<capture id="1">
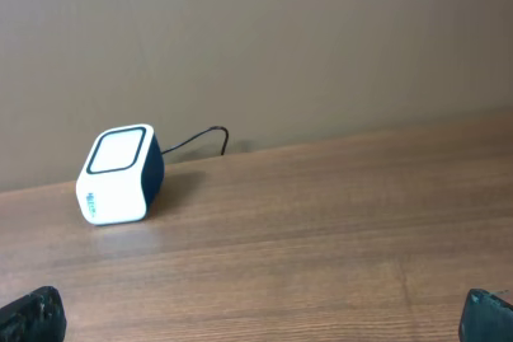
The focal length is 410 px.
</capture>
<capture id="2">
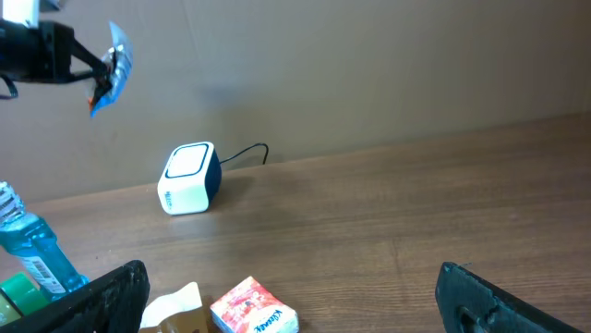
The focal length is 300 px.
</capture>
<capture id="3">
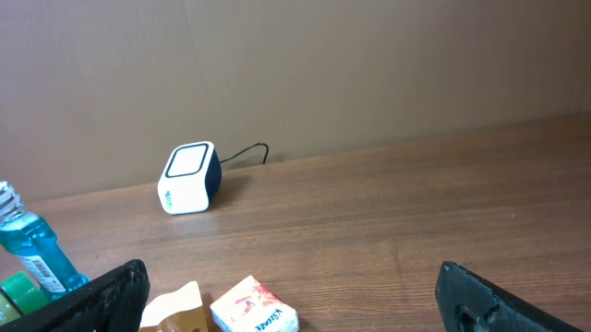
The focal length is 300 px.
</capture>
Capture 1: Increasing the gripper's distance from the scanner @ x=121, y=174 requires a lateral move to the right.
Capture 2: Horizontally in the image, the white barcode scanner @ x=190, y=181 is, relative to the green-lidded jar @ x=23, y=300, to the right.
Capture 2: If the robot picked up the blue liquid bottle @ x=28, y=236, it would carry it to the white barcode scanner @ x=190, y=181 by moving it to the right in the frame.
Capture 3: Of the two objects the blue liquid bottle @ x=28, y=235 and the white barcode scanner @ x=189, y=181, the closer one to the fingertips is the blue liquid bottle.
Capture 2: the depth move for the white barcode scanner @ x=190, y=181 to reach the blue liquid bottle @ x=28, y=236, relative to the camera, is closer
